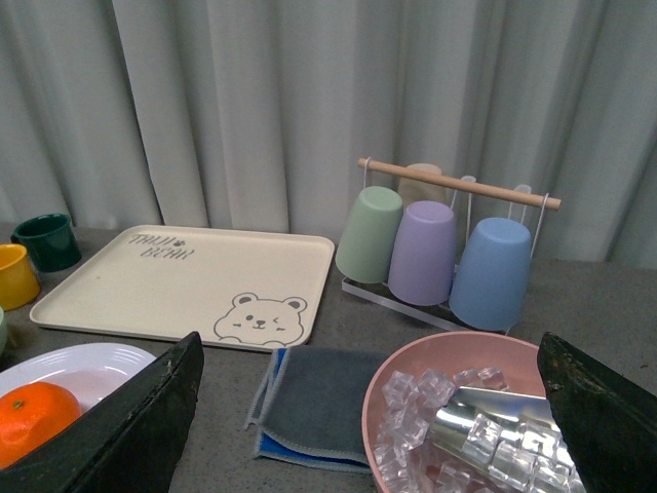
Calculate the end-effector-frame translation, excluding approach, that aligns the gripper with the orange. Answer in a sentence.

Move 26.3 centimetres to the left and 22.7 centimetres down to align with the orange.

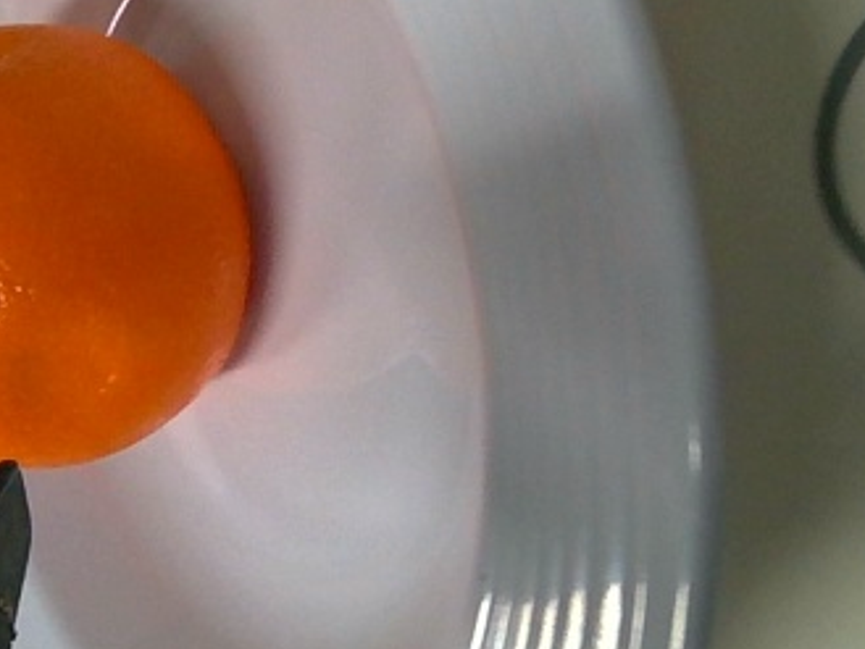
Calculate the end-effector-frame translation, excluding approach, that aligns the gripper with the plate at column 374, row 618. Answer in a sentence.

Move 0.4 centimetres to the left and 6.1 centimetres down to align with the plate.

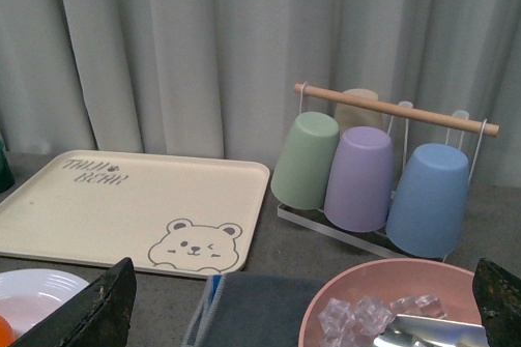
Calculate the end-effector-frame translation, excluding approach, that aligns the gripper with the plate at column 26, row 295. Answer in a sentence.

Move 26.4 centimetres to the left and 26.3 centimetres down to align with the plate at column 26, row 295.

